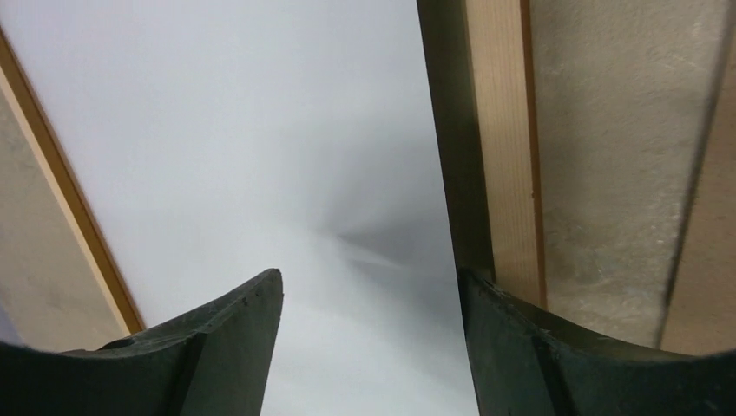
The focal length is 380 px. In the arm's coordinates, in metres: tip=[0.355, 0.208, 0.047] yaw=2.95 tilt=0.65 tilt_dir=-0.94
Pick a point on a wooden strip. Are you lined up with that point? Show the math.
Wooden strip: pixel (62, 184)
Spot straight below the gripper: (403, 247)
Gap right in the image ≈ -0.274 m
Gap up in the image ≈ -0.007 m, ignoring height (the point only appears above the landing spot because of the viewpoint)
Image right, in the arm's axes = (cos(yaw), sin(yaw)) = (cos(2.95), sin(2.95)) = (-0.982, 0.190)
Image up, in the arm's axes = (-sin(yaw), cos(yaw)) = (-0.190, -0.982)
Move = gap right × image right + gap up × image up = -0.274 × (-0.982, 0.190) + (-0.007) × (-0.190, -0.982) = (0.270, -0.045) m
Goal = tip + move = (0.355, 0.208) + (0.270, -0.045) = (0.625, 0.163) m
Length of the move = √(0.270² + (-0.045)²) = 0.274 m
Lined up (within 0.02 m)? 0.274 ≥ 0.02, so no
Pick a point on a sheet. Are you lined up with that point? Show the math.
Sheet: pixel (239, 110)
Spot straight below the gripper: (403, 247)
Gap right in the image ≈ -0.090 m
Gap up in the image ≈ 0.056 m
Image right, in the arm's axes = (cos(yaw), sin(yaw)) = (cos(2.95), sin(2.95)) = (-0.982, 0.190)
Image up, in the arm's axes = (-sin(yaw), cos(yaw)) = (-0.190, -0.982)
Move = gap right × image right + gap up × image up = -0.090 × (-0.982, 0.190) + 0.056 × (-0.190, -0.982) = (0.078, -0.072) m
Goal = tip + move = (0.355, 0.208) + (0.078, -0.072) = (0.433, 0.136) m
Length of the move = √(0.078² + (-0.072)²) = 0.106 m
Lined up (within 0.02 m)? 0.106 ≥ 0.02, so no
